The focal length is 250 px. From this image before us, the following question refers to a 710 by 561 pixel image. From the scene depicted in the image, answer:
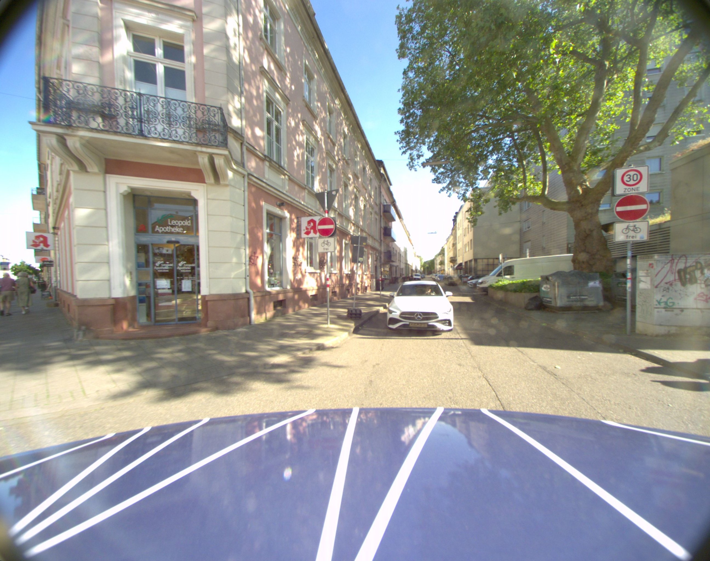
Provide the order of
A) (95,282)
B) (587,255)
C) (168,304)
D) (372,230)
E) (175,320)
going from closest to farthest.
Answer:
(95,282)
(168,304)
(175,320)
(587,255)
(372,230)

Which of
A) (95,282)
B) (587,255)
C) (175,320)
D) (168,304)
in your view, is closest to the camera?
(95,282)

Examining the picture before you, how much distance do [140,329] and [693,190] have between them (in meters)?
23.7

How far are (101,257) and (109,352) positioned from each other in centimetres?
213

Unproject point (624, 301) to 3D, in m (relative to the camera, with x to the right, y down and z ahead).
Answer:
(10.32, 0.71, 9.61)

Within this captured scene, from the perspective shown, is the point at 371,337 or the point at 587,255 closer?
the point at 371,337

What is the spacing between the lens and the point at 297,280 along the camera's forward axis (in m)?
9.80

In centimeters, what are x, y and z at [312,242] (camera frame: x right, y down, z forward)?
(-203, -189, 1155)

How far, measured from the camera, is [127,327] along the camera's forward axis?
6.13 metres

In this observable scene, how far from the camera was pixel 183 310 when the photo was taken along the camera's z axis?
8753 mm

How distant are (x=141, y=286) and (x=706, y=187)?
23125mm

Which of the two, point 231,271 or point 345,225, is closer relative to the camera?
point 231,271

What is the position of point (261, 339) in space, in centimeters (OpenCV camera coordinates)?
(-237, 141, 625)

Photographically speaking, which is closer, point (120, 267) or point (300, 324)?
point (120, 267)

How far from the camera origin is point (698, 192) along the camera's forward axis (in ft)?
39.5

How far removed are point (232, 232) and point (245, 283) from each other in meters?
1.40

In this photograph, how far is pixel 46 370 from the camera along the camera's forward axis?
4.38 metres

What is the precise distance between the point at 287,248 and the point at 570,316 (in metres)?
11.1

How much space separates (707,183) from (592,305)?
9.76 m

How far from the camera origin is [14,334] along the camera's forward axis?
7216mm

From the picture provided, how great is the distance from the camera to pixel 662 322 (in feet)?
17.7

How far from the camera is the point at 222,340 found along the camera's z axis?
20.2 feet

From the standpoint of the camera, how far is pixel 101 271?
18.3ft
